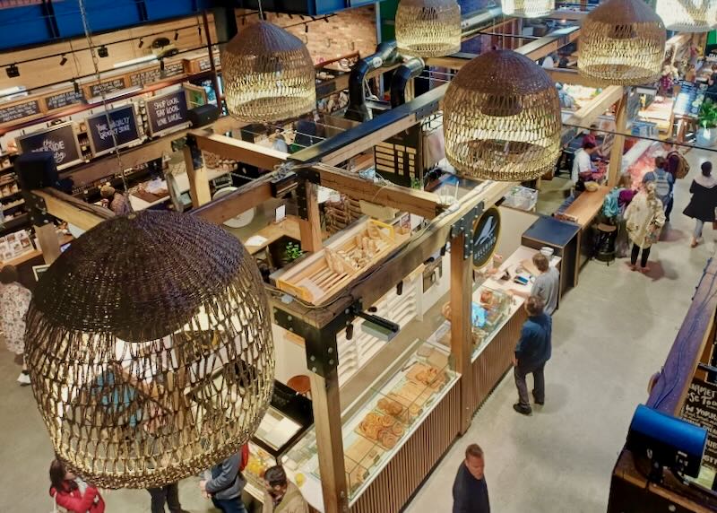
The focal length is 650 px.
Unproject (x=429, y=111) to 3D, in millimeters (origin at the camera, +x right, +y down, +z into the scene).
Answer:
(705, -1433, 6418)

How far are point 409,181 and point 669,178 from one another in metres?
4.24

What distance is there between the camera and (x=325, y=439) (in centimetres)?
435

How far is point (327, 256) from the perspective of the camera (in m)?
6.57

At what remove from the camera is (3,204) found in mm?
9344

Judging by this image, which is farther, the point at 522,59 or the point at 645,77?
the point at 645,77

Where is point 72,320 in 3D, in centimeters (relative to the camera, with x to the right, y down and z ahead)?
(-75, 17, 171)

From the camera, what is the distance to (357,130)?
232 inches

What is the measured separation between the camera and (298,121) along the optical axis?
9875 mm

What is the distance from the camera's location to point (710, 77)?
13414 mm

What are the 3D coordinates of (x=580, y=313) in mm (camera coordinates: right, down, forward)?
(2729, 700, 7977)

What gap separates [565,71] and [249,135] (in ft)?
17.1

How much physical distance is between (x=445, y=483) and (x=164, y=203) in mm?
6364

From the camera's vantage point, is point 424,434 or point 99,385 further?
point 424,434

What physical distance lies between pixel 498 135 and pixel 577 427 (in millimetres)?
3760

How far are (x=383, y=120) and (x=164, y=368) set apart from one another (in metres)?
4.52

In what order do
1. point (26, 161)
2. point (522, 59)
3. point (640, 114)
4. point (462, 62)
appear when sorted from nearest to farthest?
point (522, 59), point (26, 161), point (462, 62), point (640, 114)

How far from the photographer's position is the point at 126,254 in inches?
70.0

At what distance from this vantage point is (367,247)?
6.98 metres

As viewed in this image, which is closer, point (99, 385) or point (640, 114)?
point (99, 385)

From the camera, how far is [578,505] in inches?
217

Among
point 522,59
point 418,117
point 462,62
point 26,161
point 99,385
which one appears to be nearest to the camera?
point 99,385

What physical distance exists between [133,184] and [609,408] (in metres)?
7.89
